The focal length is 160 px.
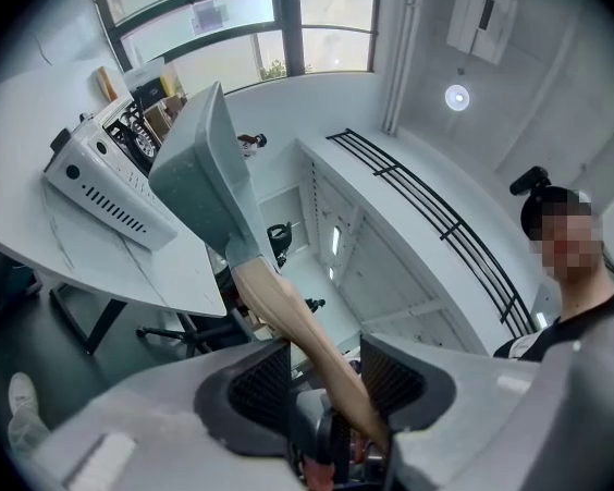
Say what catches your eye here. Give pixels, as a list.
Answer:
- handle (296, 331)
- pan (203, 172)

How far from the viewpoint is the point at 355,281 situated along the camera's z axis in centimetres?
476.1

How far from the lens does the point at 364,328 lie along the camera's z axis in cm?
561.8

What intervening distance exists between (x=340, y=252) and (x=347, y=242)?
1.837ft

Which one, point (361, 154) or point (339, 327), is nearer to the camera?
point (361, 154)

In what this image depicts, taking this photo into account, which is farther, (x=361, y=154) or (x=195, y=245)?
(x=361, y=154)

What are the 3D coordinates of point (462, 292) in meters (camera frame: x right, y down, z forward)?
(1.840, 0.551, 1.437)

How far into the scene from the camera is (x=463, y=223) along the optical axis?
1.955 m

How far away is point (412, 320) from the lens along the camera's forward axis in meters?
2.751

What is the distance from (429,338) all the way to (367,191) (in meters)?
2.985

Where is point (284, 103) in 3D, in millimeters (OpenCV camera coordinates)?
(-447, -2584, 2485)

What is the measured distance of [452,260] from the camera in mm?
1656

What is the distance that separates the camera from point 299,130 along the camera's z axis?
3.016m

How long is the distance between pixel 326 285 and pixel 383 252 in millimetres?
3909

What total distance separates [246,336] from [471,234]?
123.27 inches

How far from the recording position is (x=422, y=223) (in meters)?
1.982

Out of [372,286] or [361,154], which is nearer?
[361,154]

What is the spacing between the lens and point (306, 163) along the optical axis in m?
3.710
